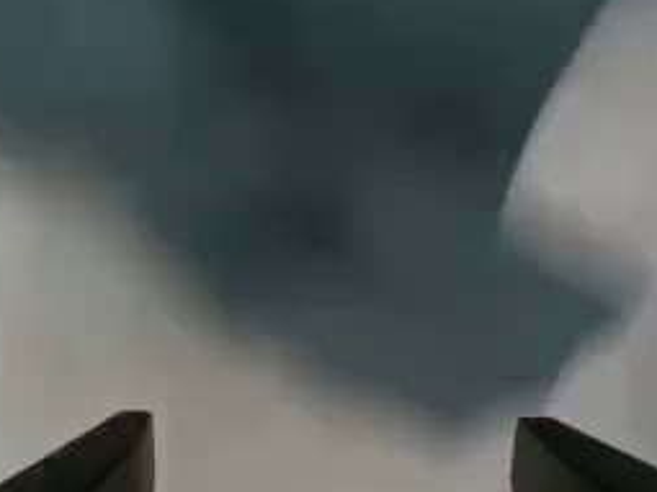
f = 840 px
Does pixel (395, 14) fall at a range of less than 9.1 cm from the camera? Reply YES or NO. NO
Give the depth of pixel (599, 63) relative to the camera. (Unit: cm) around 18.9 cm
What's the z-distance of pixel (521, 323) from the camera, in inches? around 7.7 in
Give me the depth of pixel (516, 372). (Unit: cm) around 19.7 cm
